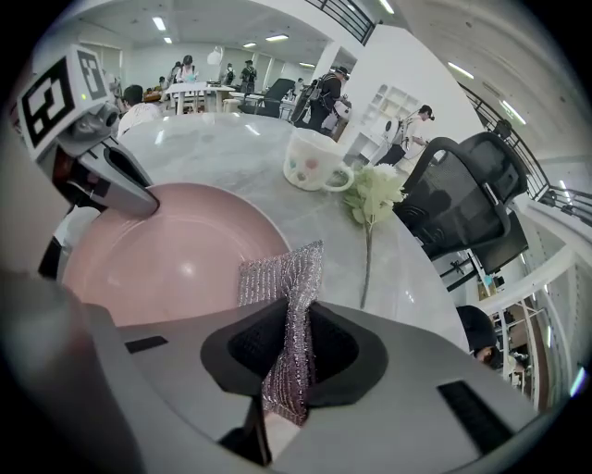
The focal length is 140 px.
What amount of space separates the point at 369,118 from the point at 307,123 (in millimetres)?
1466

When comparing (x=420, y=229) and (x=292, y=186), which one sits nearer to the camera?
(x=292, y=186)

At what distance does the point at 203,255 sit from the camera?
0.133 metres

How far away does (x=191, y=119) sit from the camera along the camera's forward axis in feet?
1.057

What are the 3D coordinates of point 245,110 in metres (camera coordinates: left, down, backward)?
(0.768, -1.799, -1.614)

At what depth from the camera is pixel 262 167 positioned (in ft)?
0.875

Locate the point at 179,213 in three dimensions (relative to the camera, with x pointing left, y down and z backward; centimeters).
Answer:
(14.5, -2.4, -14.2)

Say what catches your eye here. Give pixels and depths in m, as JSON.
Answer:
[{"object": "silvery scrubber", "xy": [282, 272], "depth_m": 0.127}]

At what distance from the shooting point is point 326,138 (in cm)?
24.9

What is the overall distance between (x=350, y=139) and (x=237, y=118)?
130.14 inches

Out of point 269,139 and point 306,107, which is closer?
point 269,139

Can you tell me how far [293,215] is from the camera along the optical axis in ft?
0.714

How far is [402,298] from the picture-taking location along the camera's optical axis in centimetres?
19.5

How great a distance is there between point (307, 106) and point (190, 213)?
3486mm

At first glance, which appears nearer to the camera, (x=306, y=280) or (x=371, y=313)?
(x=306, y=280)

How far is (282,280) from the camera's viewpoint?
0.125 m

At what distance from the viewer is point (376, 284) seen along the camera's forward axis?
0.637 feet

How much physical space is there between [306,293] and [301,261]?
1.11 inches
